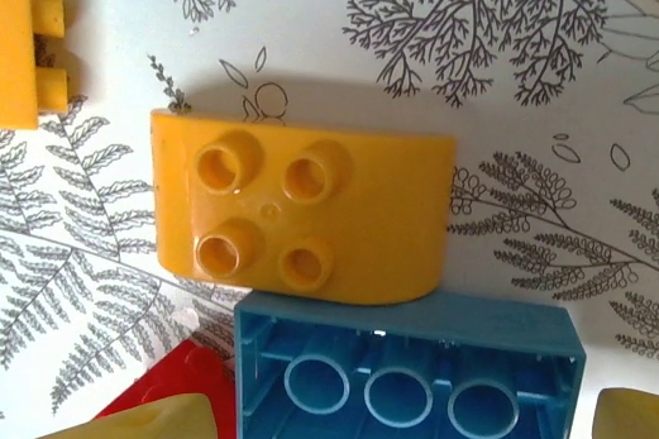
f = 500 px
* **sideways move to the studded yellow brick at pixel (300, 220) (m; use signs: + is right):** -0.019
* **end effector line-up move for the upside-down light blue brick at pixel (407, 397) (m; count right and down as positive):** (0.001, -0.001)
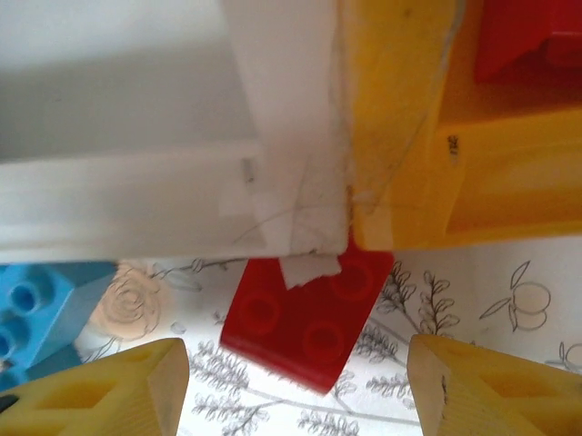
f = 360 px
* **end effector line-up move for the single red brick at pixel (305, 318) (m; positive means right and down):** (0.001, -0.015)
